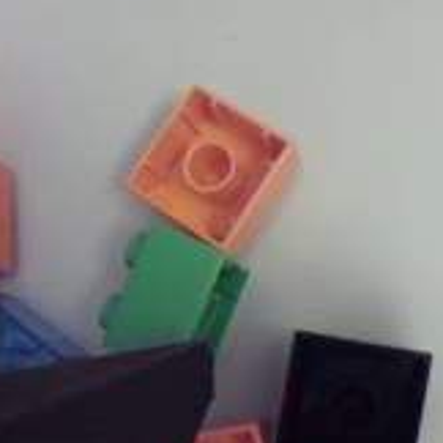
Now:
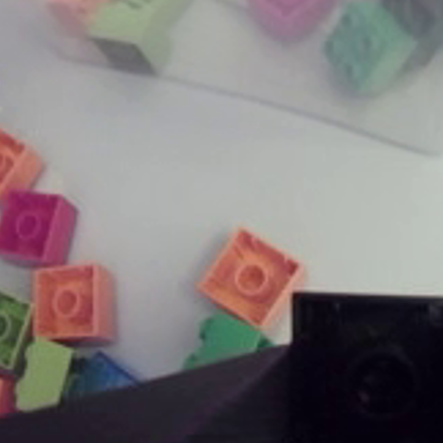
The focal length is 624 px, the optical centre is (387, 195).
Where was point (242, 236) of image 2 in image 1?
[196, 100]
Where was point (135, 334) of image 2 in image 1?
[39, 260]
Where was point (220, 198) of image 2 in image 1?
[169, 48]
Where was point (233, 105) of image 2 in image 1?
out of view
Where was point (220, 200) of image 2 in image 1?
[169, 52]
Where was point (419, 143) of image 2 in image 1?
out of view
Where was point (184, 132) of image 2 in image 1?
out of view
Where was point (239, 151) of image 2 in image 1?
out of view
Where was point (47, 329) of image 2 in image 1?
out of view
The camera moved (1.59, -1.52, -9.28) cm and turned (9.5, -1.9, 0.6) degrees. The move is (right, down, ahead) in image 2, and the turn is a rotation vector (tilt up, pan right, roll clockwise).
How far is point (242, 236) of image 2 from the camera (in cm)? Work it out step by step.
In image 1: (196, 100)
Lens distortion: too large to triangulate
Depth by eye ≈ 24.8 cm
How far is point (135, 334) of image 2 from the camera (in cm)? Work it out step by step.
In image 1: (39, 260)
Lens distortion: too large to triangulate
Depth by eye ≈ 25.1 cm
